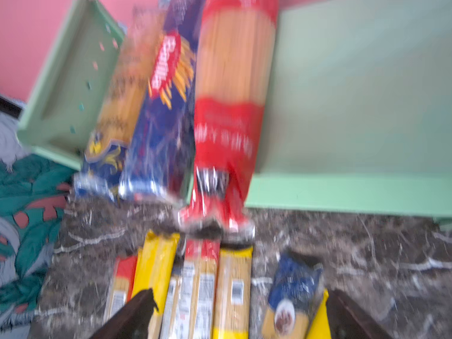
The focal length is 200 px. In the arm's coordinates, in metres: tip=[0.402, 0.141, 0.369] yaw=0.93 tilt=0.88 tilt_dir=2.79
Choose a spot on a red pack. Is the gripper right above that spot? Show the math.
Red pack: pixel (238, 24)
Spot straight below the gripper: (292, 274)
Offset right in the image ≈ -0.005 m
Offset up in the image ≈ 0.222 m
Image right, in the arm's axes = (cos(yaw), sin(yaw)) = (cos(0.93), sin(0.93)) = (0.598, 0.802)
Image up, in the arm's axes = (-sin(yaw), cos(yaw)) = (-0.802, 0.598)
Move = offset right × image right + offset up × image up = -0.005 × (0.598, 0.802) + 0.222 × (-0.802, 0.598) = (-0.181, 0.129) m
Goal = tip + move = (0.402, 0.141) + (-0.181, 0.129) = (0.221, 0.270) m
Distance to move = √((-0.181)² + 0.129²) = 0.222 m
Lined up (within 0.02 m)? 0.222 ≥ 0.02, so no
